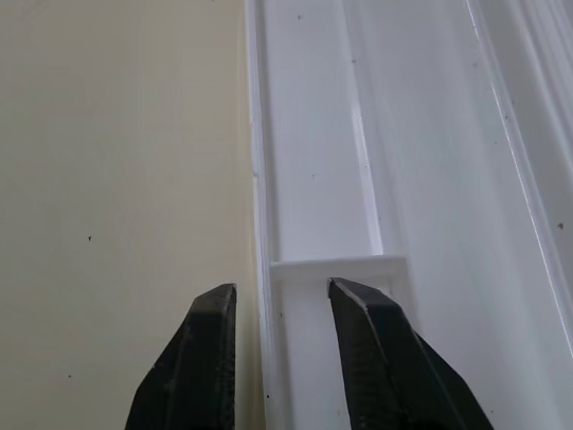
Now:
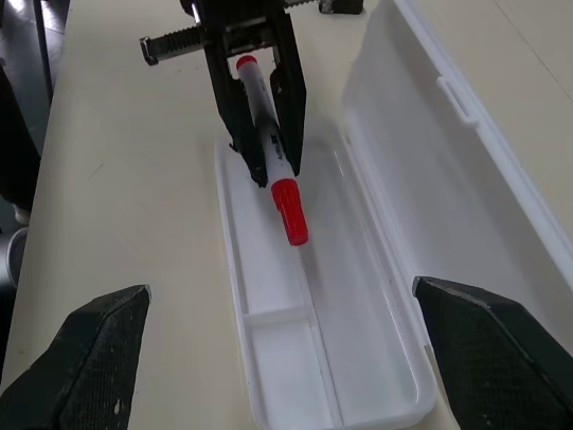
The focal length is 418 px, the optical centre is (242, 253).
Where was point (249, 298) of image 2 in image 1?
[284, 226]
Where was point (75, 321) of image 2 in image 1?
on the gripper
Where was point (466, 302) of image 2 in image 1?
on the gripper
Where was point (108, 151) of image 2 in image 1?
out of view
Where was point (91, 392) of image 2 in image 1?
on the gripper
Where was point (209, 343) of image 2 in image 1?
hidden
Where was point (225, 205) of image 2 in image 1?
[257, 64]
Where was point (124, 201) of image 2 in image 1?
[95, 48]
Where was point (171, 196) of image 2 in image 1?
[170, 45]
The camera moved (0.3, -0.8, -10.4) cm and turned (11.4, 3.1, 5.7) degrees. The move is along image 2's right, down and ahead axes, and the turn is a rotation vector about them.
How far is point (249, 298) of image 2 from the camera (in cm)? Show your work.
Same point in image 1: (284, 226)
Lens distortion: small
Corrected for the turn = (284, 226) rotated by (-11.4, -3.1, -5.7) degrees = (263, 306)
Disparity in x = 263 - 249 = 14 px
Pixels from centre = 263 - 242 = 21 px
Depth = (focal length * move right - pixels from centre * move ahead) / disparity = (418 * 0.3 - 21 * (-10.4)) / 14 = (125.4 - (-218.4)) / 14 = 343.8 / 14 = 24.6 cm
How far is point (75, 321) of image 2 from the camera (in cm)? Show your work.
Same point in image 1: it moves with the camera, so can't triangulate
Estimated depth: about 7.5 cm
